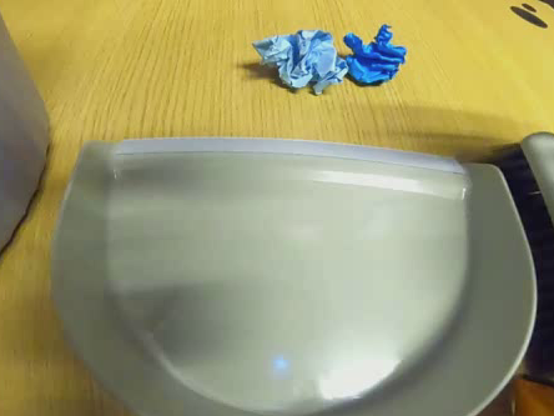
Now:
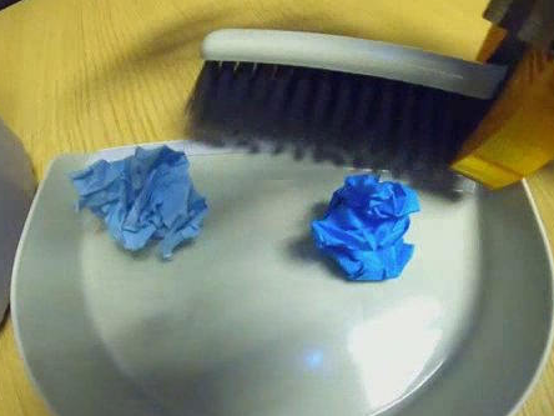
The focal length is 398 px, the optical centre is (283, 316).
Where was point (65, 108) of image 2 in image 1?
[107, 86]
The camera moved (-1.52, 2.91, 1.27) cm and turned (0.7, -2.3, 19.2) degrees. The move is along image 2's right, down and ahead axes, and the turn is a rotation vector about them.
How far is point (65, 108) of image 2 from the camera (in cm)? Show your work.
Same point in image 1: (107, 86)
Lens distortion: too large to triangulate
Depth ≈ 18.9 cm
